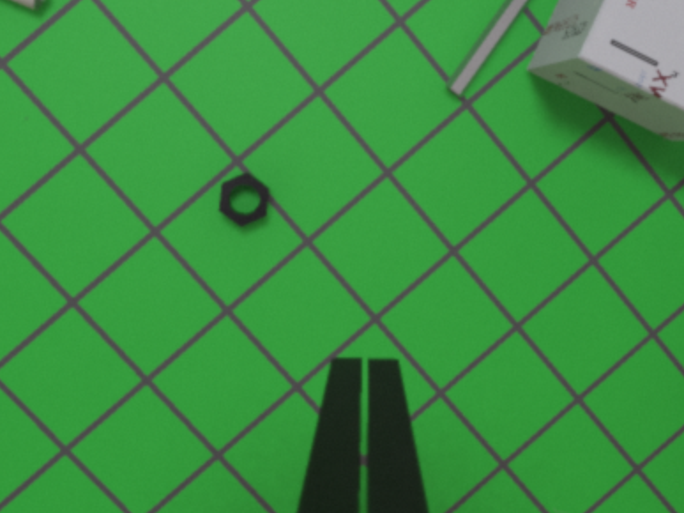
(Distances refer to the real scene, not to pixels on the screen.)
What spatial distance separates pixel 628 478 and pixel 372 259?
0.130m

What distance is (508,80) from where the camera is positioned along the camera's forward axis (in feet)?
0.945

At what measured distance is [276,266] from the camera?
0.291 metres

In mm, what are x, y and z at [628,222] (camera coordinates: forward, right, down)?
(300, 105, -13)

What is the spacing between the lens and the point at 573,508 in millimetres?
315

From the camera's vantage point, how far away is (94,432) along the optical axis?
29.5 cm

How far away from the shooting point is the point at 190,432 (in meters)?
0.298

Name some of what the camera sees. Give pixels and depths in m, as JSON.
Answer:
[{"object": "nut", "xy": [232, 211], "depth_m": 0.279}]

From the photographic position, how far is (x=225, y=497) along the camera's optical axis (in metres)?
0.302

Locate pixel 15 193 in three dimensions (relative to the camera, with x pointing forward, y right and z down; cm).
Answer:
(28.0, -11.0, -2.1)

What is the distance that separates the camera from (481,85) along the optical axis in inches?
11.32

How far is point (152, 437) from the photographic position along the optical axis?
29.7 centimetres
